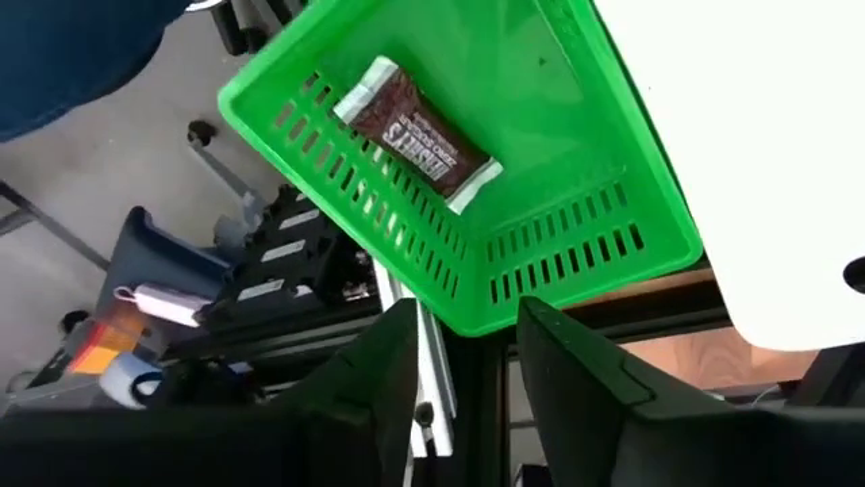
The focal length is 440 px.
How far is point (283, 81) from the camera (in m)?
0.161
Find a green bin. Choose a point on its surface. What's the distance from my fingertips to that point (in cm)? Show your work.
Where the fingertips would meet: at (473, 318), depth ≈ 10.9 cm
Green bin: at (575, 227), depth ≈ 20.6 cm
Forward = object depth - fingertip depth = 20.6 - 10.9 = 9.7 cm
Right of the fingertips ≈ 5.7 cm
Down from the fingertips ≈ -2.6 cm
Total distance = √(forward² + right² + down²) = √(9.7² + 5.7² + (-2.6)²) = 11.5 cm
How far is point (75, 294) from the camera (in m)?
1.826
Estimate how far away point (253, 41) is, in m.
0.984
